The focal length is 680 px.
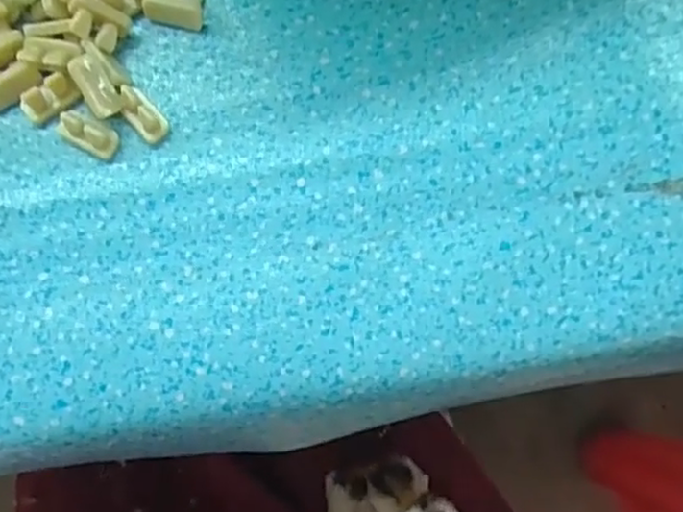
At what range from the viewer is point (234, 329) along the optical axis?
0.190 metres

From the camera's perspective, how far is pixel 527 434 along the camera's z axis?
89.3 centimetres

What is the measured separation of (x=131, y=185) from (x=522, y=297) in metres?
0.117

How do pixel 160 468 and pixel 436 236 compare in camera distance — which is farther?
pixel 160 468

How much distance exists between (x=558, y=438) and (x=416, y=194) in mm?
813

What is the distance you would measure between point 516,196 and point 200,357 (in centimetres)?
10.2

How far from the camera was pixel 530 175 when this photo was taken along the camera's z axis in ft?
0.667

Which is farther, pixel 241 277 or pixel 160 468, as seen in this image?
pixel 160 468

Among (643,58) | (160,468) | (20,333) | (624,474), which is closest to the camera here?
(20,333)

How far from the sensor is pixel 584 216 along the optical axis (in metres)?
0.202

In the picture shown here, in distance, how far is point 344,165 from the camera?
20.0cm

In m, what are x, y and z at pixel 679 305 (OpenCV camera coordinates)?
(0.095, 0.014, 0.198)

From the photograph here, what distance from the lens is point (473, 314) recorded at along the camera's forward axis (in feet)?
0.641

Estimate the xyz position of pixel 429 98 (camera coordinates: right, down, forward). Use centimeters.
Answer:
(2.6, -4.7, 20.5)

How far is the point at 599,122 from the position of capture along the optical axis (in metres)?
0.205

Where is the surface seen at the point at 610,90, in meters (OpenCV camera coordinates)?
(0.078, -0.048, 0.206)

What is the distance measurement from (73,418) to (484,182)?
0.135 metres

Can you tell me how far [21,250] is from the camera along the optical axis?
0.190 m

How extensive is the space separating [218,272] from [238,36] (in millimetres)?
70

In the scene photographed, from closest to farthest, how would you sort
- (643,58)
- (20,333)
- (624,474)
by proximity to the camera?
1. (20,333)
2. (643,58)
3. (624,474)

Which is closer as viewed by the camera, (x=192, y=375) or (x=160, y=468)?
(x=192, y=375)

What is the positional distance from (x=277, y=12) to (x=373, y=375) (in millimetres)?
111

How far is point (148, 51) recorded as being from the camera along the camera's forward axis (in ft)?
0.659
